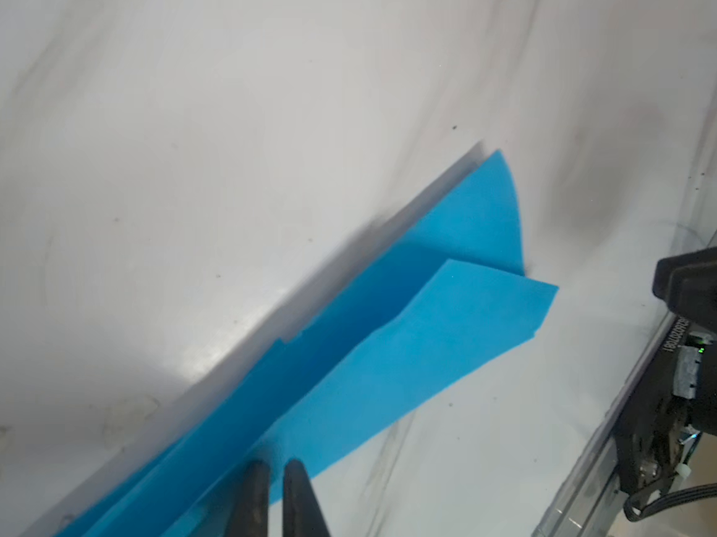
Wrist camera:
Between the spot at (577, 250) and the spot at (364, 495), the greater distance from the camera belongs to the spot at (577, 250).
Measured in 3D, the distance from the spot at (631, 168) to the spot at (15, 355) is 31.4 centimeters.
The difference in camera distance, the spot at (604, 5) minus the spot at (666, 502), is -10.1 centimeters.
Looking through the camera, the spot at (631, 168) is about 27.9 centimeters away.
